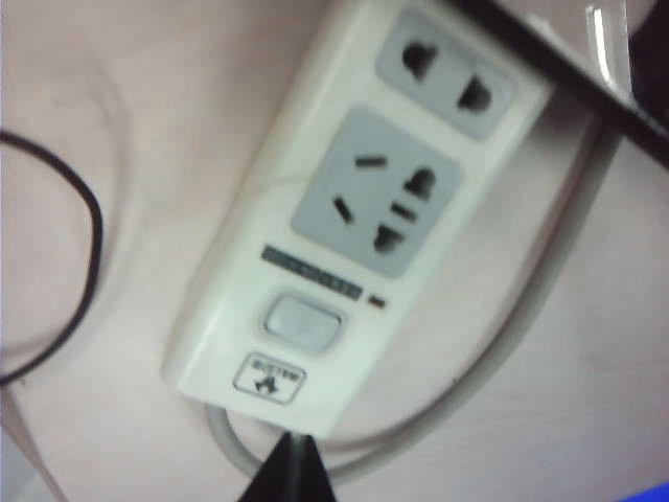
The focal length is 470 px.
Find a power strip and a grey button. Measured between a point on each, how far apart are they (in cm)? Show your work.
Power strip: at (402, 119), depth ≈ 11.4 cm
Grey button: at (296, 321), depth ≈ 12.9 cm
Gap in the image plane ≈ 5.7 cm
Depth gap = 12.9 - 11.4 = 1.5 cm
Distance = √(gap in the image plane² + depth gap²) = √(5.7² + 1.5²) = 5.9 cm
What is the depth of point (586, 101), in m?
0.112
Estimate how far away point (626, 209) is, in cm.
17.5
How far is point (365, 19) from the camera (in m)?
0.105
